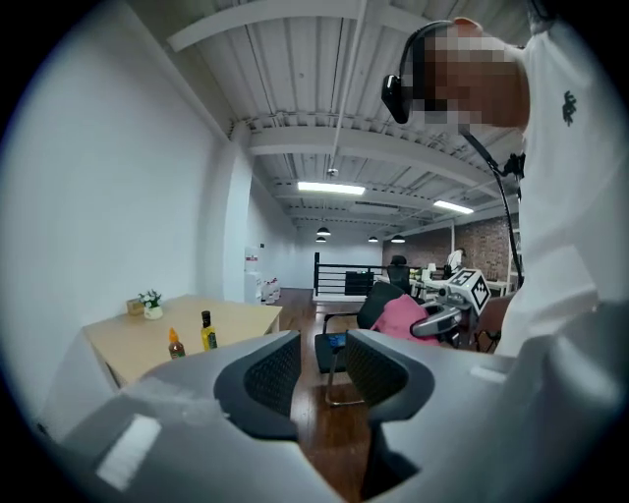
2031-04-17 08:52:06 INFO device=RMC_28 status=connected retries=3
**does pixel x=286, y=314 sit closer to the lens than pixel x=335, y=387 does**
No.

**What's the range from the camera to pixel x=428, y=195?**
Approx. 3.57 meters.

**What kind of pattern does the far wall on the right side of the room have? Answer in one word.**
Brick

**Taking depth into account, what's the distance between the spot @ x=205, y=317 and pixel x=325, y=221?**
Approx. 4.71 meters.

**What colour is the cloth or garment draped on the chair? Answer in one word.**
Pink

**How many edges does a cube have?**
Twelve edges

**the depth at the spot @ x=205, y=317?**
Approx. 0.46 meters.

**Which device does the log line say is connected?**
RMC_28

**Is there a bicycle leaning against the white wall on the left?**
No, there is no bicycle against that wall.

